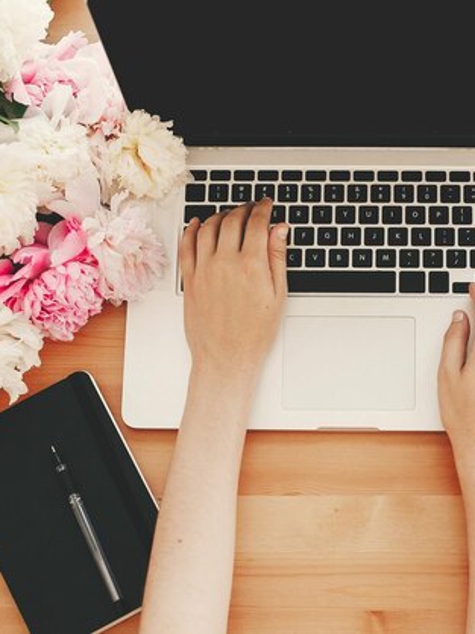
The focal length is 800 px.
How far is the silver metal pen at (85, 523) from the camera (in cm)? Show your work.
Opposite edges: (52, 444), (117, 602)
Real span across the view ≈ 17.1 cm
Span in the image = √((117 − 52)² + (602 − 444)²) = 171 px
Distance = focal length × real span ÷ span in the image = 800 × 17.1 ÷ 171 = 80.0 cm
